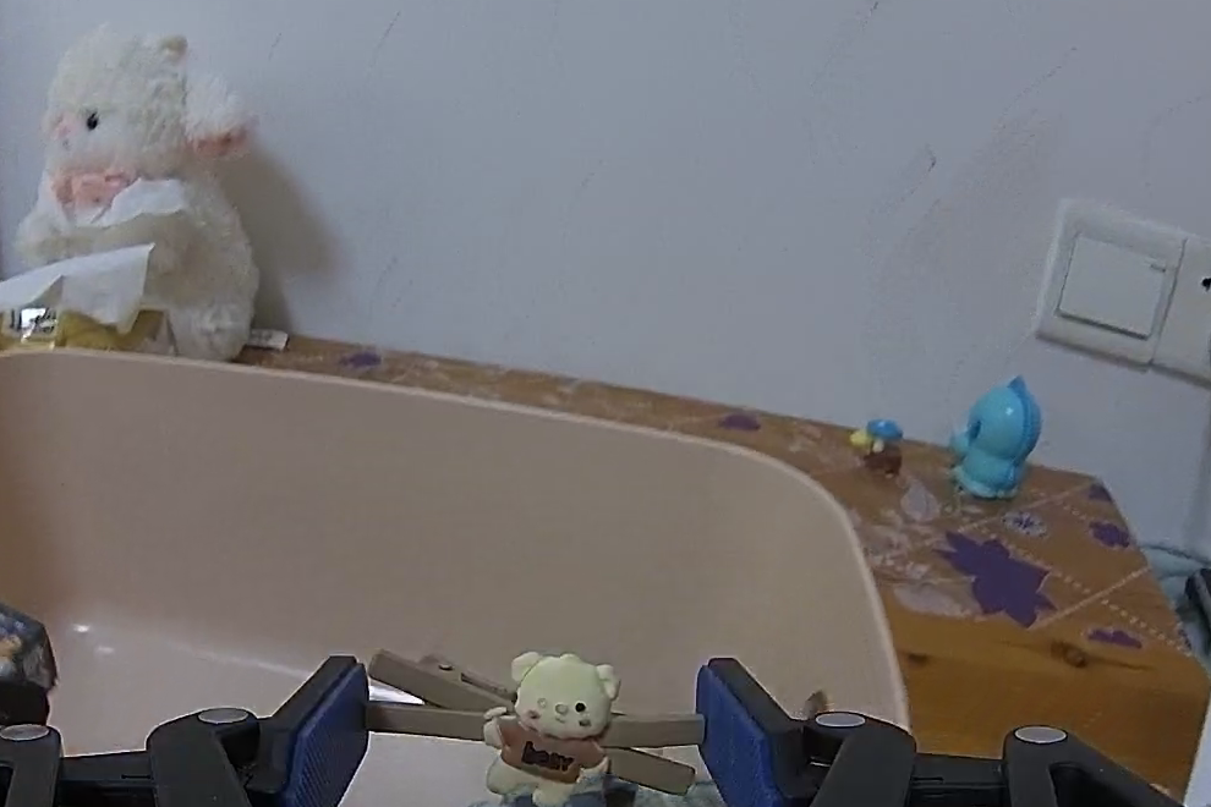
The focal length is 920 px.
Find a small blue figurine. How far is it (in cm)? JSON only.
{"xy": [1006, 423], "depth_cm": 45.4}
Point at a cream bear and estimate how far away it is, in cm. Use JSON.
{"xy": [543, 739], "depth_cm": 12.9}
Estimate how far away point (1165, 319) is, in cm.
45.4
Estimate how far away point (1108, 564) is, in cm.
42.1
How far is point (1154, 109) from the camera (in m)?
0.407
